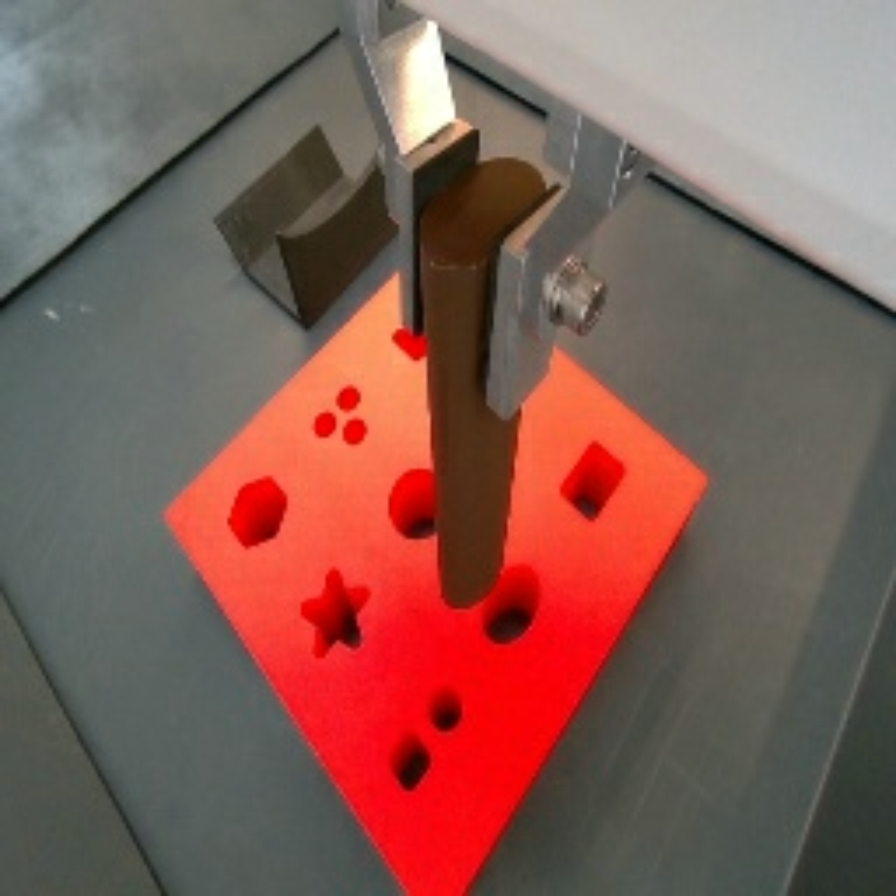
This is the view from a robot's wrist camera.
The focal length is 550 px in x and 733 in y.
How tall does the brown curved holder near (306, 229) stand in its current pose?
It's 6.5 centimeters tall.
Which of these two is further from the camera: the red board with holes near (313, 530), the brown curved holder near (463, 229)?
The red board with holes.
